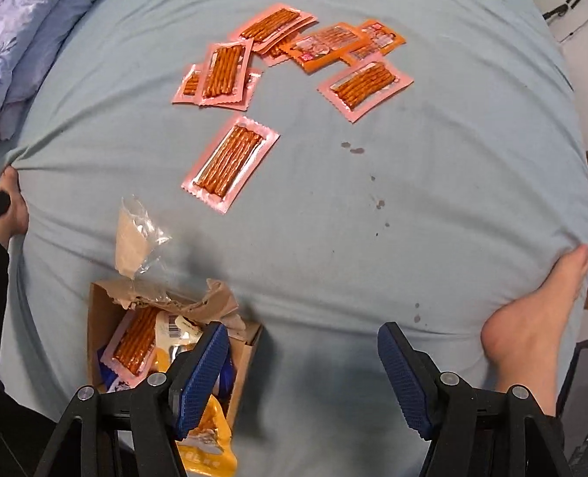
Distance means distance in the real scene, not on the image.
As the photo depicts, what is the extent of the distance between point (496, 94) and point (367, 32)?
0.187m

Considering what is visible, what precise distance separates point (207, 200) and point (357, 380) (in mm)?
246

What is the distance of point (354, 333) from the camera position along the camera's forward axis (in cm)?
24.5

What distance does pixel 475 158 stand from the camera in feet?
0.782

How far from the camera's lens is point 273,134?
0.906ft

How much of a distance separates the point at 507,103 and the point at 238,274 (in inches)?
15.54

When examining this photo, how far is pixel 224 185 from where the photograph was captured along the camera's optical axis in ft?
0.914

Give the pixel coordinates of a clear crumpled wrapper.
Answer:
[137, 240]

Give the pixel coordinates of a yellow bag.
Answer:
(207, 444)

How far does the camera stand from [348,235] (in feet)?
0.836

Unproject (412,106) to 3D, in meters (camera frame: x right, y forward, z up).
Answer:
(0.129, 0.255, 0.149)

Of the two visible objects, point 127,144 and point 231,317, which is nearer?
point 231,317

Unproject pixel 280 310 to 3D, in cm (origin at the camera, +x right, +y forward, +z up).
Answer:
(-1.4, 25.8, -7.1)

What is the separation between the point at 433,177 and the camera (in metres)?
0.245

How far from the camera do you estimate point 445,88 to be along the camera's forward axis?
24.9 cm

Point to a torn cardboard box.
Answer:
(101, 331)

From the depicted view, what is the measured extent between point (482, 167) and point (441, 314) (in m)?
0.166

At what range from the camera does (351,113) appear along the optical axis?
26.5 cm

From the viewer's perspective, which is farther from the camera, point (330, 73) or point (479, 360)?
point (330, 73)
